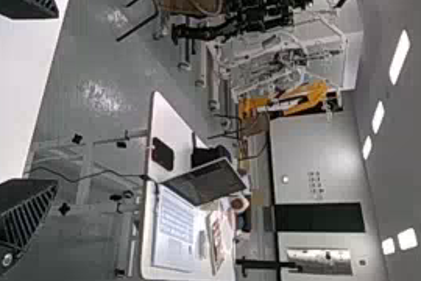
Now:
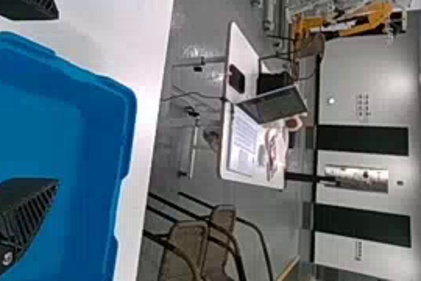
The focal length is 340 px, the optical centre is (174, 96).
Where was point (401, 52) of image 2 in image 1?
[342, 129]
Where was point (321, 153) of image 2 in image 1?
[282, 236]
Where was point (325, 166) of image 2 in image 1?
[287, 249]
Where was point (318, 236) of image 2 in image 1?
out of view
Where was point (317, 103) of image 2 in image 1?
[272, 182]
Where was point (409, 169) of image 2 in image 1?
[368, 246]
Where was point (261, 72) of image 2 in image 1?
[195, 147]
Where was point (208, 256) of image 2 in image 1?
out of view
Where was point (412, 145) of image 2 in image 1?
[367, 221]
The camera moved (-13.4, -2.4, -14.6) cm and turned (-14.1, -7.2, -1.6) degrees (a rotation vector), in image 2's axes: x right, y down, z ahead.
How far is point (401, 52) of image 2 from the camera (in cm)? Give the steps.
Same point in image 1: (342, 129)
Lens distortion: small
Corrected for the turn = (342, 129) rotated by (14.1, 7.2, 1.6) degrees = (400, 50)
Shift in y = 50 − 52 = -2 px, too small to triangulate
Depth by eye ≈ 687.2 cm
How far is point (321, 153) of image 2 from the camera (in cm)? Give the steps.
Same point in image 1: (282, 236)
Lens distortion: small
Corrected for the turn = (282, 236) rotated by (14.1, 7.2, 1.6) degrees = (319, 153)
Shift in x = 319 − 321 = -2 px, too small to triangulate
Depth by eye ≈ 738.8 cm
